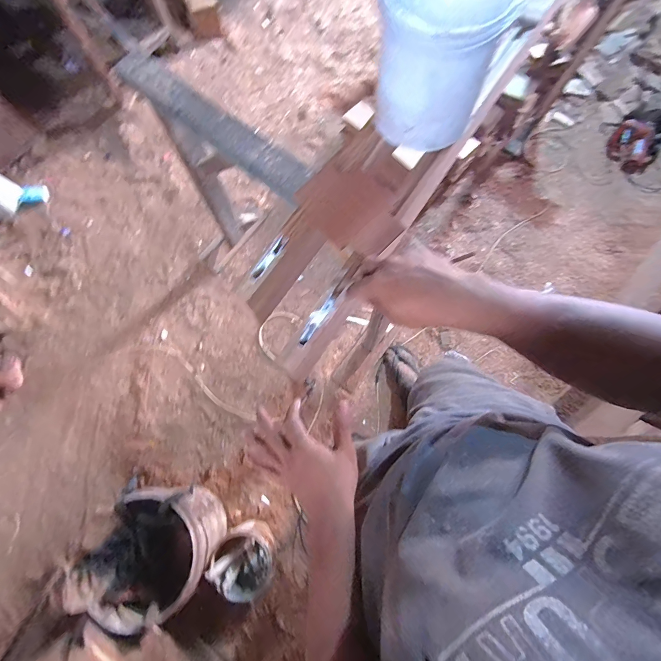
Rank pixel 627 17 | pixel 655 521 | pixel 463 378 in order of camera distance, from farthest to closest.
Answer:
pixel 627 17
pixel 463 378
pixel 655 521

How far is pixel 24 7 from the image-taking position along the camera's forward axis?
143.6 cm

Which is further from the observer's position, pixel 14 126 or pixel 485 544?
pixel 14 126

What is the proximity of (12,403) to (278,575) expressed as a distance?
3.935ft

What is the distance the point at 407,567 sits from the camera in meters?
0.272

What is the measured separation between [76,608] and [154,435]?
54.3 centimetres

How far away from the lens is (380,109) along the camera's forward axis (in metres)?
0.597

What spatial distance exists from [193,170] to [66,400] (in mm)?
1037

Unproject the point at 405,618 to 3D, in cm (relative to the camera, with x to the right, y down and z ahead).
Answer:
(4.9, 18.7, 23.0)

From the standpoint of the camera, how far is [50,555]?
3.942 feet

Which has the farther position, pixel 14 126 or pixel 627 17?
pixel 627 17

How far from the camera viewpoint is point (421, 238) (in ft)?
5.053

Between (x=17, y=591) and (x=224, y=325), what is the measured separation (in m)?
1.193

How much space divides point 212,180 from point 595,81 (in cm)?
191.2

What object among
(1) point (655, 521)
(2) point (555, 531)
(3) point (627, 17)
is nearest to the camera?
(1) point (655, 521)

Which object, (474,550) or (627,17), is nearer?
(474,550)

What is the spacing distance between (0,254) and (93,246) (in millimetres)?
332

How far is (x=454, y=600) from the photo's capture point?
0.707ft

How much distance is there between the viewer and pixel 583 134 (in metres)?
1.686

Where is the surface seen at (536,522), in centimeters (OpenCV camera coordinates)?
(13.8, 12.8, 23.7)

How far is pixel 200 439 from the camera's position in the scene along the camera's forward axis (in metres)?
1.338

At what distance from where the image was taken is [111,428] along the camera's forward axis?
1345 mm

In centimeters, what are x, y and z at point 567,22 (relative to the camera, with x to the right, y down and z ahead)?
(102.1, -132.3, 152.4)
